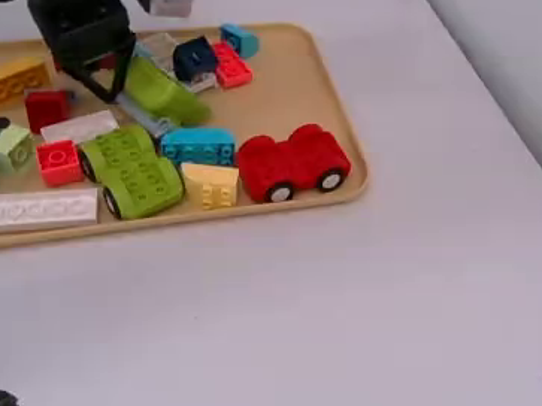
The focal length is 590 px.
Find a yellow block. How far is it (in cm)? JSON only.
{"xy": [211, 185], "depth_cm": 47.8}
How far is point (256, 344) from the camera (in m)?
0.426
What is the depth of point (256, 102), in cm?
59.3
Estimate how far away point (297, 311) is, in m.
0.447
